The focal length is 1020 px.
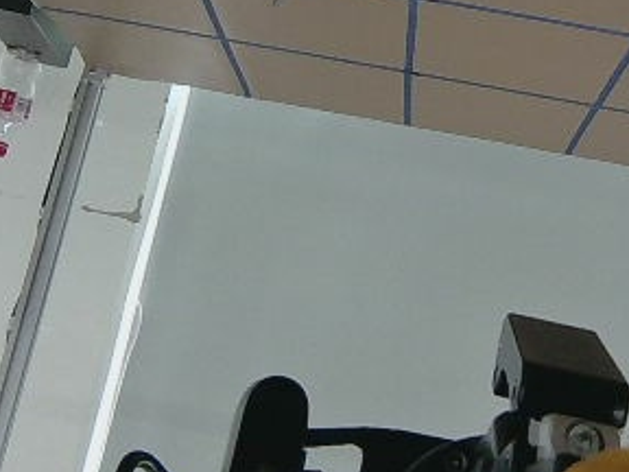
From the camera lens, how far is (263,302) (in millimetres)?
2555

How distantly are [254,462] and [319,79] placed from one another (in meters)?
1.06

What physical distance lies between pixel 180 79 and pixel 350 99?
26.0 centimetres

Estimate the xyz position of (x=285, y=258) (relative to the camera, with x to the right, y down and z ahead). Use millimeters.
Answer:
(-72, 56, 2559)

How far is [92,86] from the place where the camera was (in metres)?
1.51

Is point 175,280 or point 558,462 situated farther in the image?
point 175,280

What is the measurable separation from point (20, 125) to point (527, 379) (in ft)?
4.82

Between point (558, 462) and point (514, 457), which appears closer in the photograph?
point (558, 462)

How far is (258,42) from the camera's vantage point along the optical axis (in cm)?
126.3

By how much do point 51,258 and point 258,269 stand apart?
1136mm

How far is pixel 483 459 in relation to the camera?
0.30 m

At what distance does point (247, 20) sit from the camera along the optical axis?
47.25 inches

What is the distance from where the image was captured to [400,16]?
3.565 ft

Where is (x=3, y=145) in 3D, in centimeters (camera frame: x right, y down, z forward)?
(-47.7, -14.2, 160.9)

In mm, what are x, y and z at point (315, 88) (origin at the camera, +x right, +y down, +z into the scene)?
(1, -204, 1398)

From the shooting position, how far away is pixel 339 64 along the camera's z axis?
128.4 cm

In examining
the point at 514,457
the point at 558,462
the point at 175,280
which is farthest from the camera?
the point at 175,280

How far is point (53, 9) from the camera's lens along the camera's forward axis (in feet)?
4.28

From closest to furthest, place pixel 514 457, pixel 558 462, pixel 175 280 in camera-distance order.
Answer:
pixel 558 462, pixel 514 457, pixel 175 280

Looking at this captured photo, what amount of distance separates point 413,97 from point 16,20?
0.56 metres

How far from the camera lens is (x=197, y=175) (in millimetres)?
2609

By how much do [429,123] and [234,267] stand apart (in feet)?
3.95
